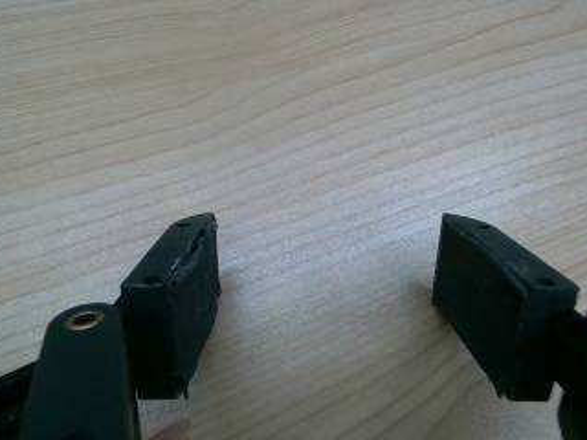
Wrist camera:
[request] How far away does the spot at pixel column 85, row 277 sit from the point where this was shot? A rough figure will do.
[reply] About 4 inches.
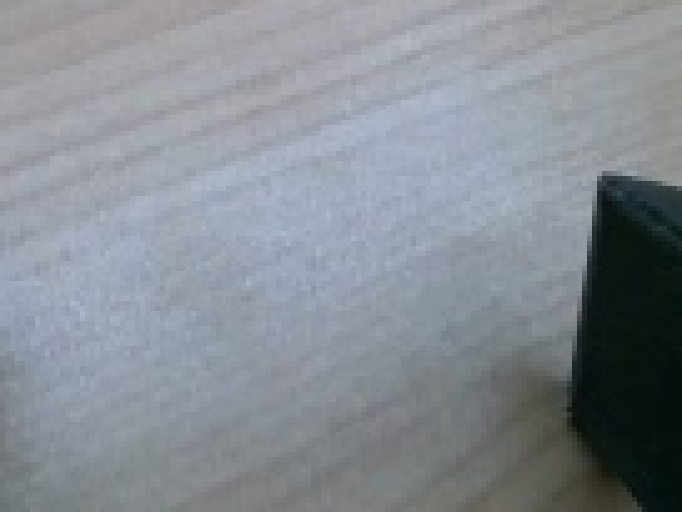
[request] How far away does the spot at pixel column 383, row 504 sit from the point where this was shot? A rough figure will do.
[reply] About 4 inches.
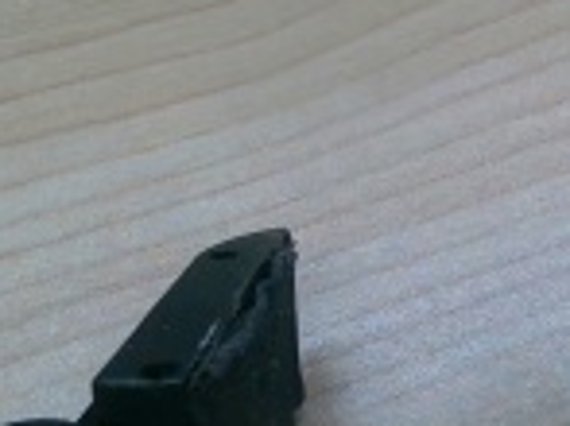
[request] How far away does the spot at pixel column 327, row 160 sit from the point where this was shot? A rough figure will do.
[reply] About 5 inches.
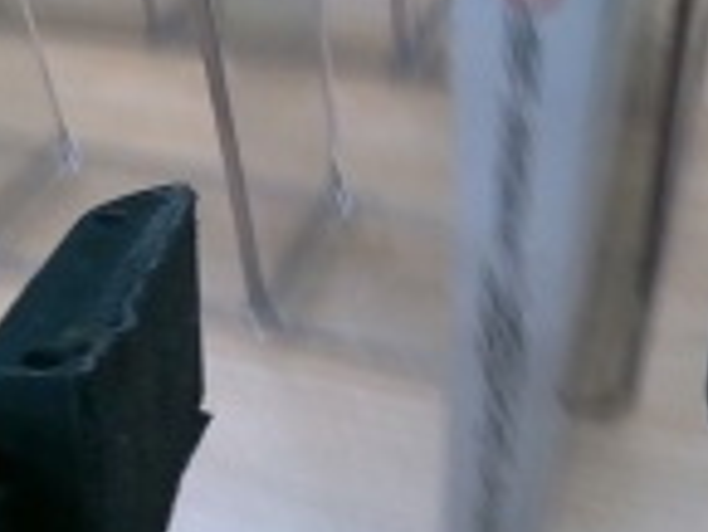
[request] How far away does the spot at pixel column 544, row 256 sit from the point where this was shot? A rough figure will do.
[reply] About 5 inches.
